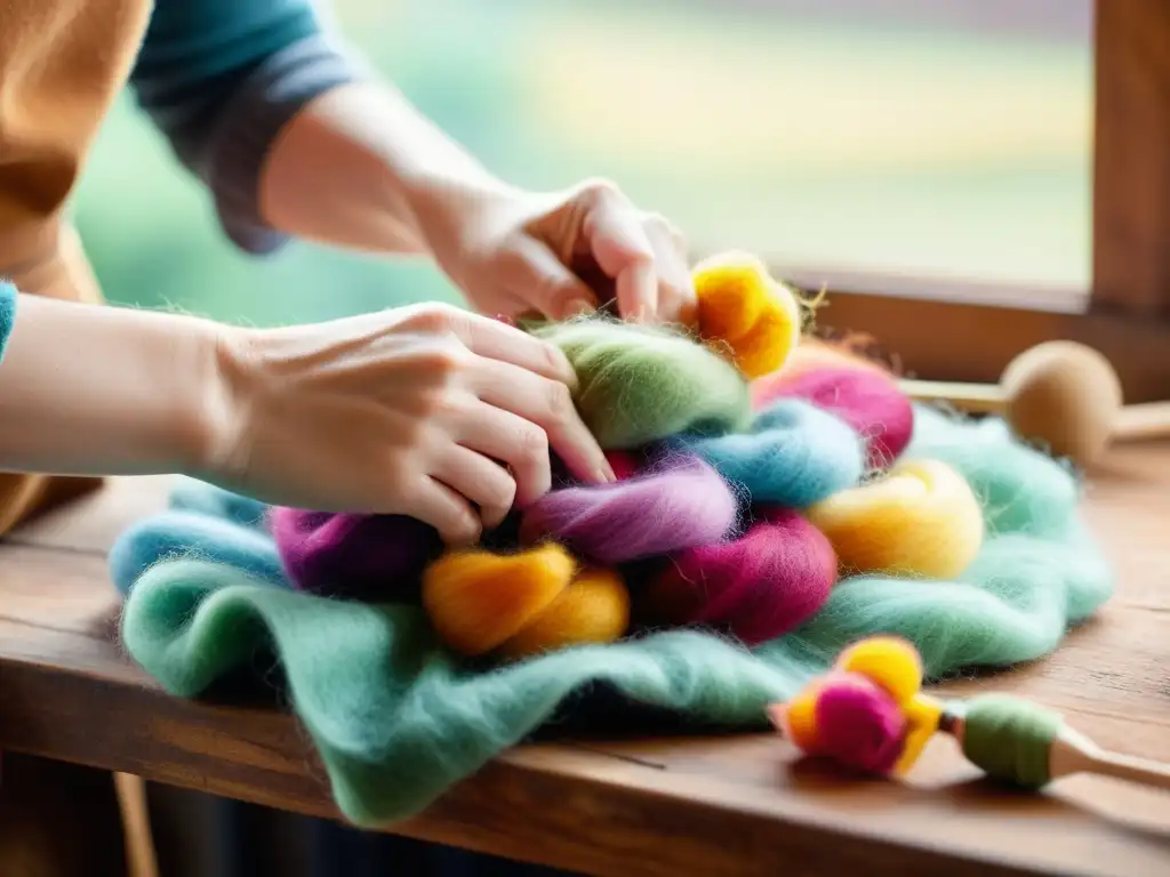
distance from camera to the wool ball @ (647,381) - 83 cm
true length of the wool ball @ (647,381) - 9 cm
